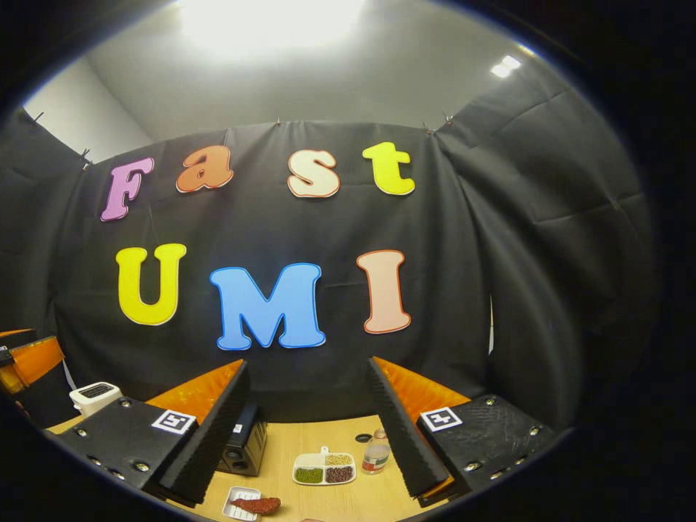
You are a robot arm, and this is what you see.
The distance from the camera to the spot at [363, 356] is 68.3 cm.
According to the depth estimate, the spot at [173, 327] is 55.4 cm from the camera.
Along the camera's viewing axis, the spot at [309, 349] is 65.0 cm out.
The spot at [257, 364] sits 60.3 cm from the camera.
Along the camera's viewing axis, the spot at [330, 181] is 77.7 cm out.
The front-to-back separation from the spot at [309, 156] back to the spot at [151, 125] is 56.8 cm.
